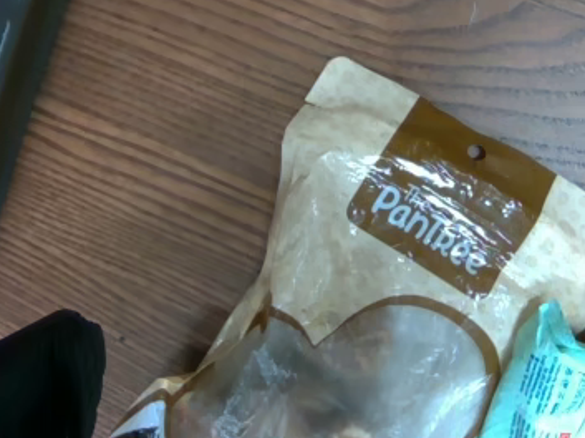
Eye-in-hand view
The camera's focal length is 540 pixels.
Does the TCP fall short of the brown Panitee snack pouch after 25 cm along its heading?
no

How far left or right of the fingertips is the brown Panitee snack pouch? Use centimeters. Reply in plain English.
3.5 cm to the right.

